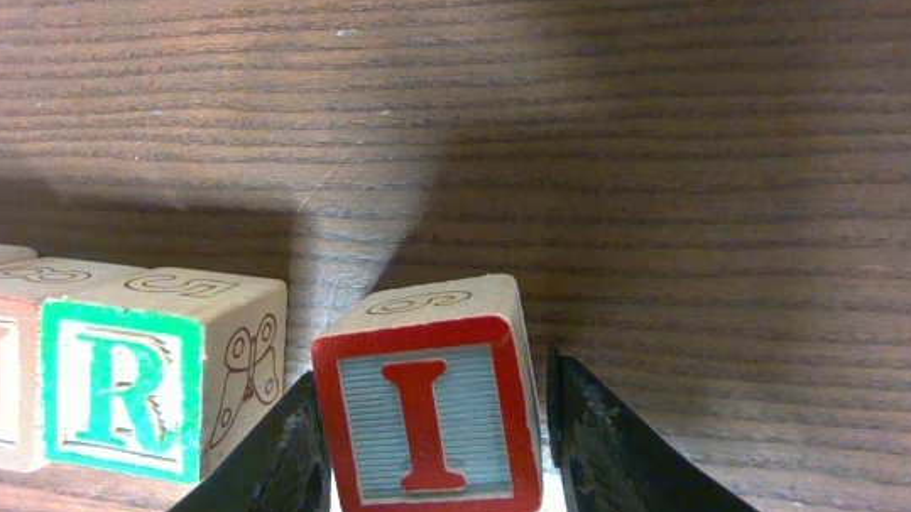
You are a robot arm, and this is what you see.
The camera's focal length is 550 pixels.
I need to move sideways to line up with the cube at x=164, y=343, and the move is 4.1 centimeters to the left.
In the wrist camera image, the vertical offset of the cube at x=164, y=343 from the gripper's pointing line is 1.7 centimeters up.
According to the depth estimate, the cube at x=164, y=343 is 8.5 centimeters from the camera.
